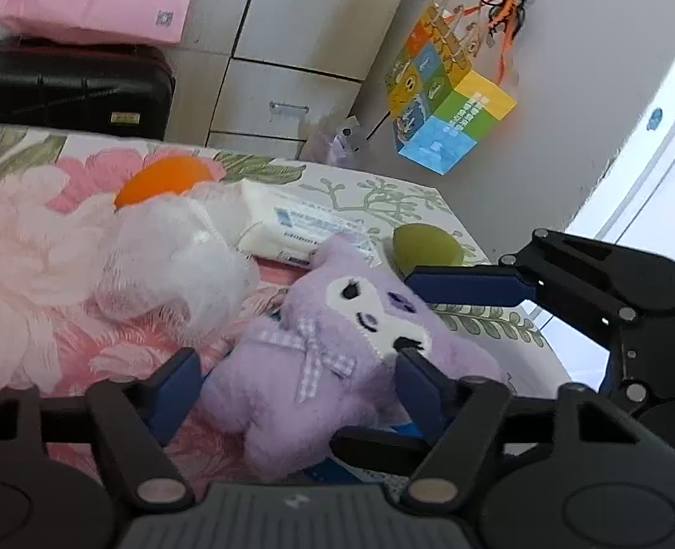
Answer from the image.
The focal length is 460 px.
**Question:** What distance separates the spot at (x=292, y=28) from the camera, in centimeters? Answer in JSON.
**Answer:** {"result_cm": 89.0}

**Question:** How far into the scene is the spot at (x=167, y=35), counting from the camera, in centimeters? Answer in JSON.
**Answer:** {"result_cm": 63.1}

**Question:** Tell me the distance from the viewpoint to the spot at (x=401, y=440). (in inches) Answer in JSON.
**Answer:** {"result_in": 5.5}

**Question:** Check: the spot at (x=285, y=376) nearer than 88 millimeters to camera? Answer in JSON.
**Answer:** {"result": false}

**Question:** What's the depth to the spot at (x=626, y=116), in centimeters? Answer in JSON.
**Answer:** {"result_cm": 51.8}

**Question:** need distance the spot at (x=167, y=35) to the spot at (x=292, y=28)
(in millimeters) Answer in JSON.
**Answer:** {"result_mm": 345}

